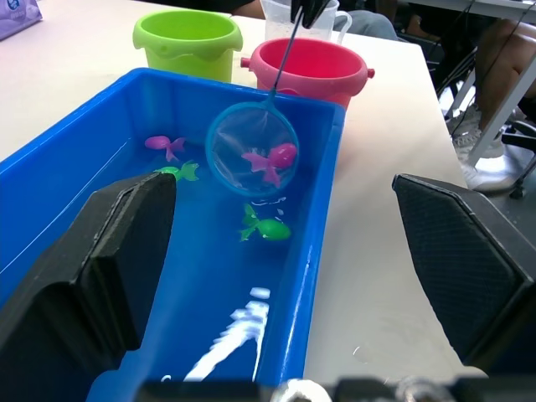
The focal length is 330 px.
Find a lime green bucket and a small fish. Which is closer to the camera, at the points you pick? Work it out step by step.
Lime green bucket: at (190, 42), depth ~ 31.0 cm
Small fish: at (272, 229), depth ~ 24.9 cm
Compare the depths: 24.9 < 31.0
Closer to the camera: small fish
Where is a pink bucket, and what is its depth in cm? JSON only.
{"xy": [322, 70], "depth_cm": 36.0}
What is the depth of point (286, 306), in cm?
15.6
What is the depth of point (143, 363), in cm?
18.2
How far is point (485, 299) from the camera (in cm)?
6.2
